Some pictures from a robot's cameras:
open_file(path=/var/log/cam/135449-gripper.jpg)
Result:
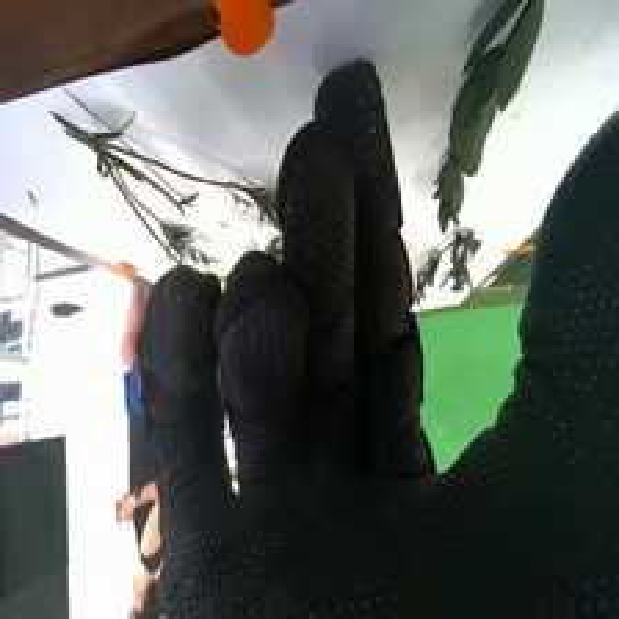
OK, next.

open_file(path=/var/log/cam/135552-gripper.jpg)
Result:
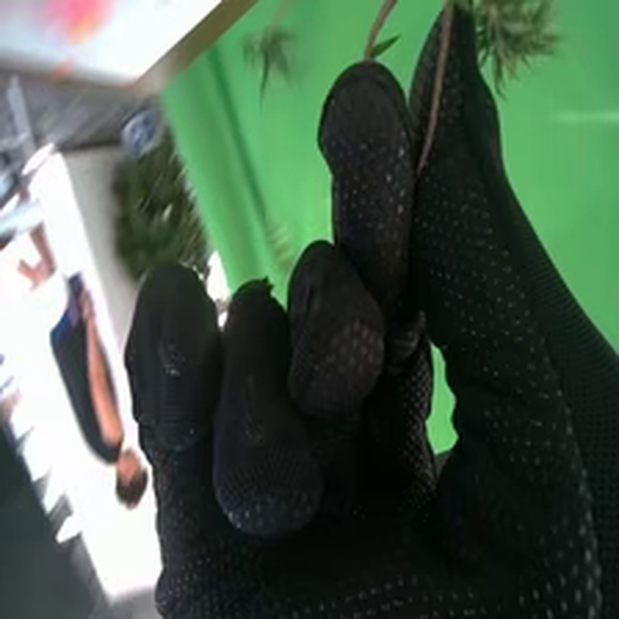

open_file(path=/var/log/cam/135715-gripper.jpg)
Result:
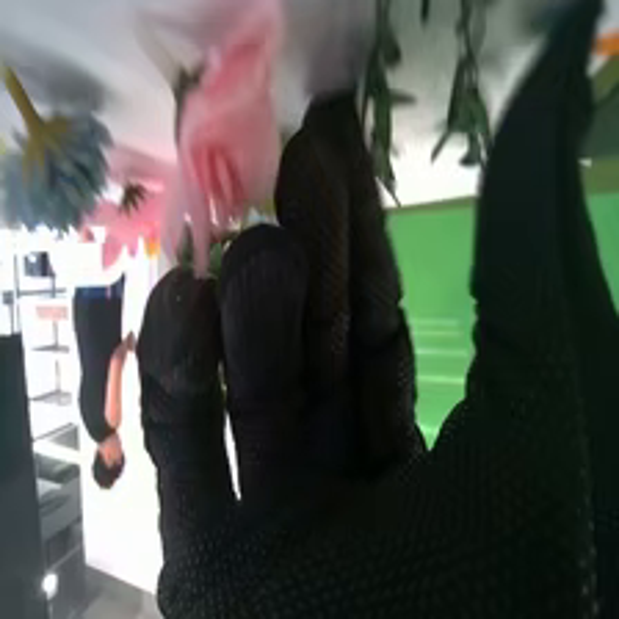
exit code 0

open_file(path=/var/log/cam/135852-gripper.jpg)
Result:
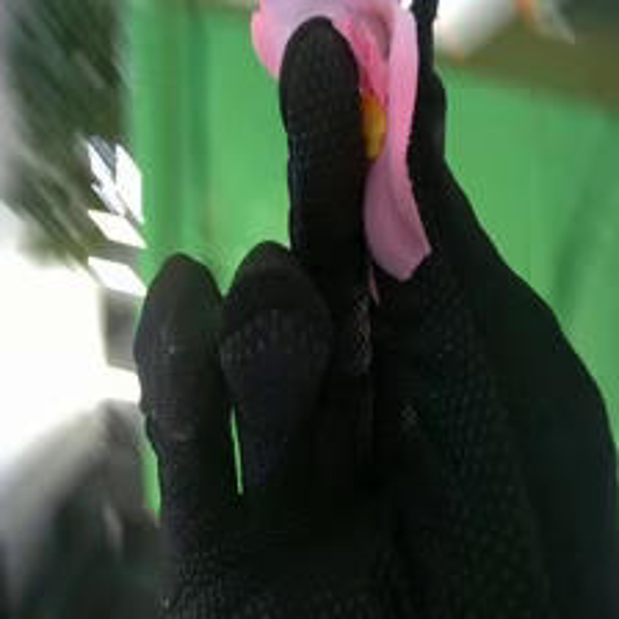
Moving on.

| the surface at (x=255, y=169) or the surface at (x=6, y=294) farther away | surface at (x=6, y=294) |
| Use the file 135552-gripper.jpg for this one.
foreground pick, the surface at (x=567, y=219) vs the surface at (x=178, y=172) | surface at (x=567, y=219) |
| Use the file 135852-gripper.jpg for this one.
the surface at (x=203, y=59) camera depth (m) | 1.098 |
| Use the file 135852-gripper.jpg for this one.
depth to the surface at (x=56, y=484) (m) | 2.798 |
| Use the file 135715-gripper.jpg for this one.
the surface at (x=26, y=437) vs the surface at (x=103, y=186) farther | surface at (x=26, y=437) |
